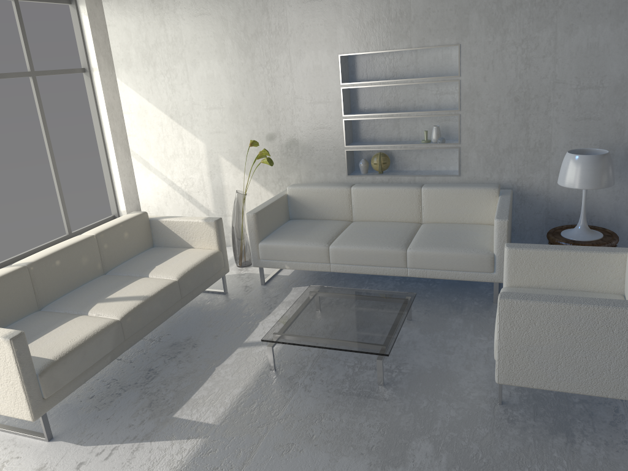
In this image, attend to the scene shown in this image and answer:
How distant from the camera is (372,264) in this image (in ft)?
12.7

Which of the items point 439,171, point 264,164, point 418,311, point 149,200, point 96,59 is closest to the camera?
point 418,311

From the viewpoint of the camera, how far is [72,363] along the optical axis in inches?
107

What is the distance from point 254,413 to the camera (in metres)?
2.73

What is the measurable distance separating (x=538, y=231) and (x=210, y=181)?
289cm

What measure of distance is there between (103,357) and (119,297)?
454mm

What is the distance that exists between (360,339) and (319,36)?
255 centimetres

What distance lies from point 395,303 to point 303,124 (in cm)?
194

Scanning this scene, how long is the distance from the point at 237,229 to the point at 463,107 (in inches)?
80.8

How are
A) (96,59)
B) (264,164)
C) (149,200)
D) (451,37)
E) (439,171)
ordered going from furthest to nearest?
(96,59), (149,200), (264,164), (439,171), (451,37)

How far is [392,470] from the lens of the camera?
7.46ft

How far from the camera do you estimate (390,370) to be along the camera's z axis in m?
2.99

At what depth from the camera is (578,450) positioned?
230cm

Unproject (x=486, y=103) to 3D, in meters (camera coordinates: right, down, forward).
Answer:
(1.28, -0.98, 4.04)

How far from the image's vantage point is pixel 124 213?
6.58 metres

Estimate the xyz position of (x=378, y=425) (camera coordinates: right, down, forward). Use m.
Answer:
(0.30, 0.89, 2.55)

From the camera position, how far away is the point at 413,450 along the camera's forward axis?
7.81ft

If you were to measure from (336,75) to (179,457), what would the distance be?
3087 mm

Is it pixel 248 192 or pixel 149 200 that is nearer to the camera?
pixel 248 192

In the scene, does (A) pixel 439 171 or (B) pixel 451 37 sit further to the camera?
(A) pixel 439 171

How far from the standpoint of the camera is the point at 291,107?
4.60 meters

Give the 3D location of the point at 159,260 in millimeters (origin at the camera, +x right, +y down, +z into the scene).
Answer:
(-1104, 181, 3877)

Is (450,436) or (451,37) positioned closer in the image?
(450,436)
